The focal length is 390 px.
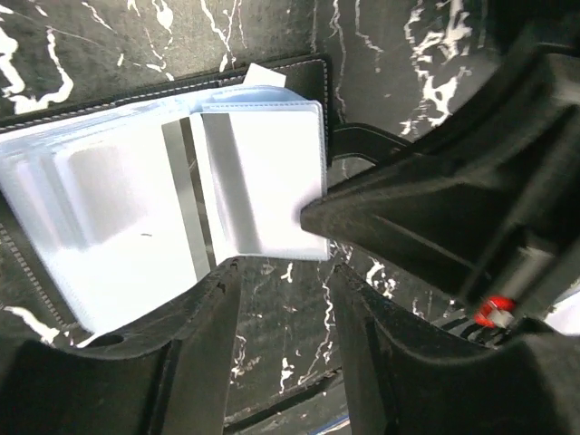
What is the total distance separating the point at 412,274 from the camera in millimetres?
175

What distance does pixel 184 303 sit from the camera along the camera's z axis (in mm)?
100

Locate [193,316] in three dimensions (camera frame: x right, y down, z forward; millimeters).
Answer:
(-22, 23, 90)

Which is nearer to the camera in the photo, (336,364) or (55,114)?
(55,114)

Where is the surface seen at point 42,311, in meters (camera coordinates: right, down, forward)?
(-0.118, 0.045, 0.185)

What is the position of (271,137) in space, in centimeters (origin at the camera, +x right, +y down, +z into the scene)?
(-0.8, -3.4, 16.6)

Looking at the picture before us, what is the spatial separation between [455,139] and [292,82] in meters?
0.08

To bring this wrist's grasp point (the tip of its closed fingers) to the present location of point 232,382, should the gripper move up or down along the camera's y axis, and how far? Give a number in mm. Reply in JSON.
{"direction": "down", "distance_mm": 103}

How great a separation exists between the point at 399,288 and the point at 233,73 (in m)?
0.24

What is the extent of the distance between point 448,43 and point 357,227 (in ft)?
0.43

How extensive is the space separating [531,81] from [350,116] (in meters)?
0.11

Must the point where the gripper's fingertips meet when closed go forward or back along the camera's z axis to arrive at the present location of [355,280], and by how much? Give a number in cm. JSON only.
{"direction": "back", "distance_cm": 3.0}

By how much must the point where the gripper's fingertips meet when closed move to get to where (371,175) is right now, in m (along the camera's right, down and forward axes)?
(0.037, -0.037, 0.018)

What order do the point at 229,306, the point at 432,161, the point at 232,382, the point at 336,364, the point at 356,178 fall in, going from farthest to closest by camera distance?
the point at 336,364, the point at 232,382, the point at 356,178, the point at 432,161, the point at 229,306

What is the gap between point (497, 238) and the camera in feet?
0.46

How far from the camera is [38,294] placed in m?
0.18

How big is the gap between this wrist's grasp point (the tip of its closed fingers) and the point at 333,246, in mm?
123

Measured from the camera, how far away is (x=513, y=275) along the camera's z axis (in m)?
0.14

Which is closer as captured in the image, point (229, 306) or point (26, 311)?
point (229, 306)

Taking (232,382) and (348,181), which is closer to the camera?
(348,181)

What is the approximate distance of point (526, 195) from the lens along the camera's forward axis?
0.12 m

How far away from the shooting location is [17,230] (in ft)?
0.53

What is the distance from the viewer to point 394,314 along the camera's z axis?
9.3 centimetres

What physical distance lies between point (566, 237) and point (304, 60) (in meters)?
0.13

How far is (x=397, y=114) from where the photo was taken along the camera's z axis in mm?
235

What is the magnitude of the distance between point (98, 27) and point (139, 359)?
0.436 ft

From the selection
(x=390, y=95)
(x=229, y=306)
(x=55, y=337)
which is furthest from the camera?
(x=390, y=95)
